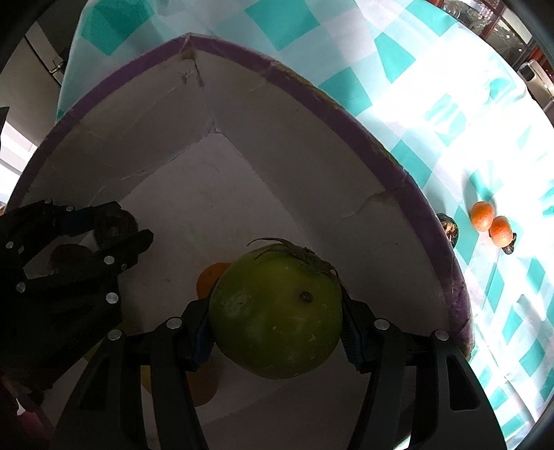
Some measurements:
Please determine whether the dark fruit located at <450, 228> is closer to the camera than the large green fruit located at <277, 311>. no
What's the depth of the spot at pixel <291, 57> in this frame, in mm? Maybe 153mm.
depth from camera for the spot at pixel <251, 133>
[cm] It's roughly 14.2cm from the lens.
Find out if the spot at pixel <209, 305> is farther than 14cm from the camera no
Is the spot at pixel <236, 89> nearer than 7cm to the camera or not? no
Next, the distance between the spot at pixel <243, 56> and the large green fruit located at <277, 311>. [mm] Estimated: 122mm.
